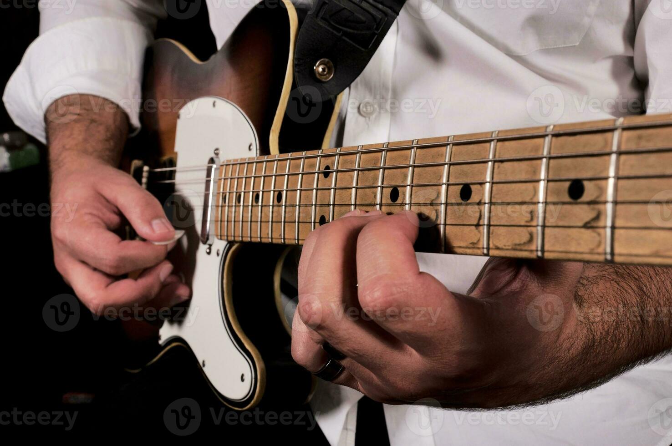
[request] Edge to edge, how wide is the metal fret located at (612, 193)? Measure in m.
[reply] 0.003
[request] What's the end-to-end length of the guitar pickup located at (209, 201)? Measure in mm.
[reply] 61
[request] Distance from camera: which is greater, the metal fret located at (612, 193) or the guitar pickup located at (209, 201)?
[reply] guitar pickup
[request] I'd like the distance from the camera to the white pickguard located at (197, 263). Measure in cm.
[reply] 42.6
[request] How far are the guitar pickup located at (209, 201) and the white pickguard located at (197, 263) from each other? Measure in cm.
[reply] 5.5
